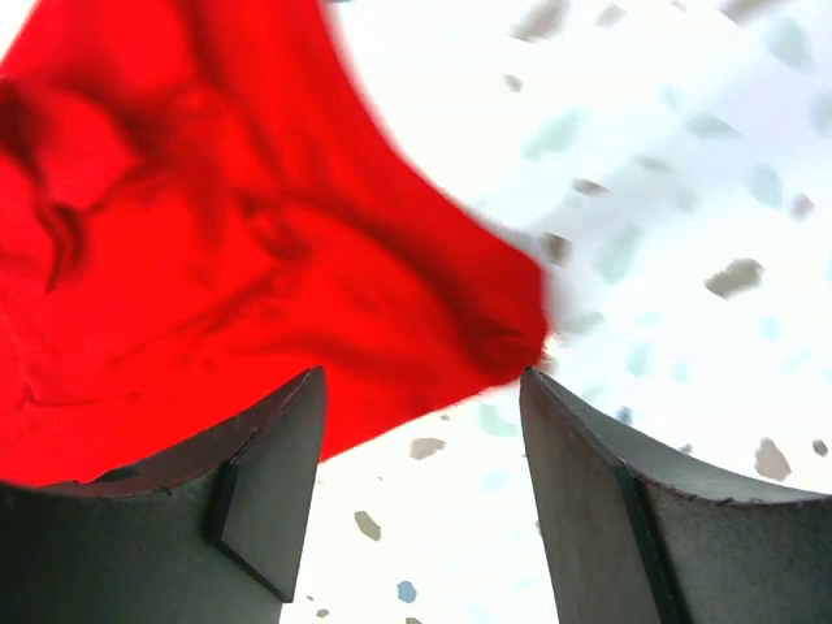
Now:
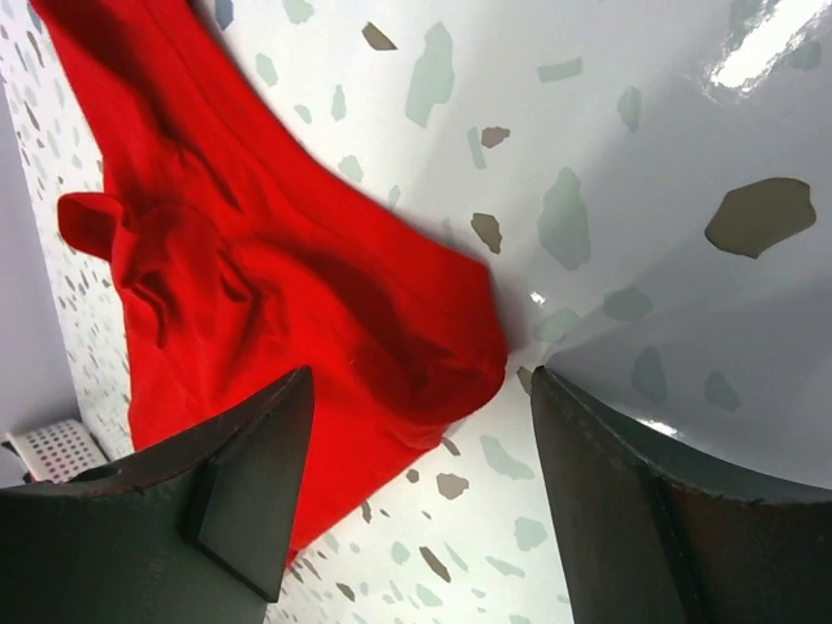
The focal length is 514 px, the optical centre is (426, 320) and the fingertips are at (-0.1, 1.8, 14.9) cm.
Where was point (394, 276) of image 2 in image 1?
[467, 266]
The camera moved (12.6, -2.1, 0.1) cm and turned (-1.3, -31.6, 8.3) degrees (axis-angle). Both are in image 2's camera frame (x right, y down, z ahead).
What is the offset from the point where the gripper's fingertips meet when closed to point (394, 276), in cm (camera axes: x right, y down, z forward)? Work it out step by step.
Match in image 1: (467, 266)
Lens distortion: small
Corrected for the turn = (467, 266) rotated by (1.3, 31.6, -8.3) degrees = (789, 209)
Parallax in x = 789 - 394 = 395 px
Pixels from centre = 789 - 426 = 363 px
Depth = (focal length × move right - pixels from centre × move ahead) / parallax = (514 × 12.6 - 363 × 0.1) / 395 = (6476.4 - 36.3) / 395 = 6440.1 / 395 = 16.3 cm
Right of the camera = (x - centre x) × depth / focal length = (394 - 426) × 16.3 / 514 = -1.0 cm
Down from the camera = (y - centre y) × depth / focal length = (276 - 320) × 16.3 / 514 = -1.4 cm
From the fingertips = (right, down, depth) - fingertips = (-1.0, -1.4, 16.3) - (-0.1, 1.8, 14.9) = (-0.9, -3.2, 1.4) cm
Would closing now pinch that exact spot? no
